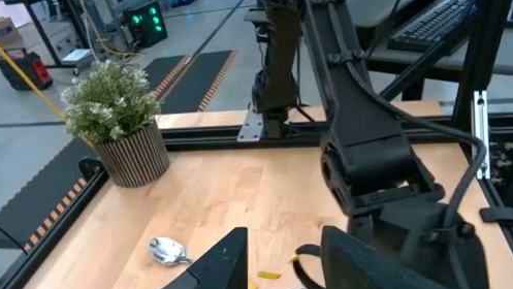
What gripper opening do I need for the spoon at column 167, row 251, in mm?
Around 53 millimetres.
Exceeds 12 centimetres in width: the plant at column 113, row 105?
Yes.
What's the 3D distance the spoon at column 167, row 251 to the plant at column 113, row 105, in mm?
Around 274 millimetres.
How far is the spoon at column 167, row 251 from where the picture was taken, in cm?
Around 52.0 centimetres.
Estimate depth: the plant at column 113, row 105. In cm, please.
Around 58.1 centimetres.
